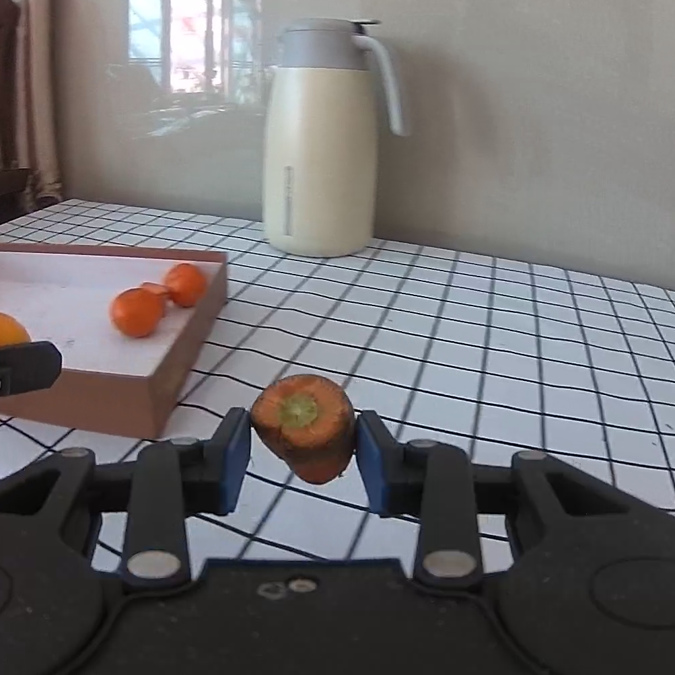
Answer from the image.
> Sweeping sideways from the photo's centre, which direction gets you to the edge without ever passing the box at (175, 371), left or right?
right
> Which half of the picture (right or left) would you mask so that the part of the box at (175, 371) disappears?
left
